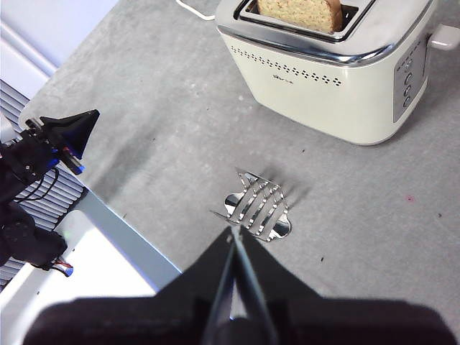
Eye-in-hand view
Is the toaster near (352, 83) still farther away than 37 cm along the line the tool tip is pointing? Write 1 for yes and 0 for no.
0

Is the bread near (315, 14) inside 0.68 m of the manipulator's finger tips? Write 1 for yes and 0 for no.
1

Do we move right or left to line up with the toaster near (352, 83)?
Hmm, right.

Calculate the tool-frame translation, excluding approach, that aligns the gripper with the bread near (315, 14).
In the end effector's frame, pointing the fingers straight at the bread near (315, 14) calls for a shift of 8.5 cm to the right and 10.3 cm up.

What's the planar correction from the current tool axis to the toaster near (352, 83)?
Shift 11.9 cm to the right and 3.6 cm up.

